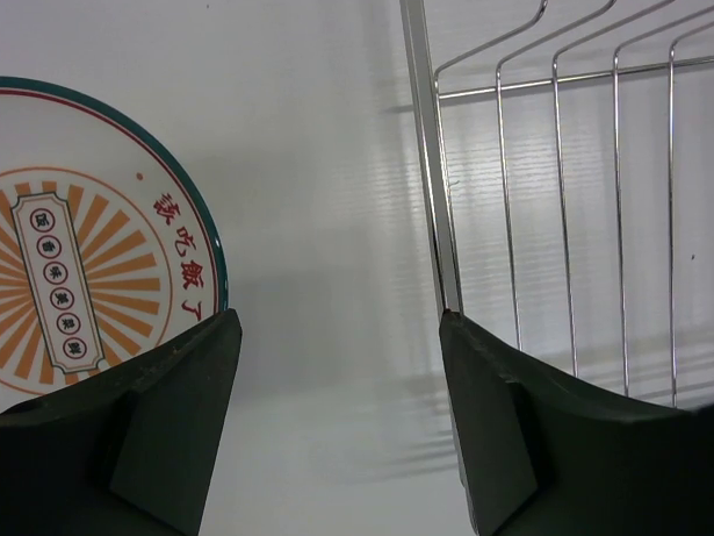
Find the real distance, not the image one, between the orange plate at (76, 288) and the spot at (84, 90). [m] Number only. 0.103
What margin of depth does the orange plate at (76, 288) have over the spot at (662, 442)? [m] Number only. 0.197
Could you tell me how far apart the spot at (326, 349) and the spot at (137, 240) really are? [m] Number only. 0.118
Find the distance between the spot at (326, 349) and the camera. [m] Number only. 0.261
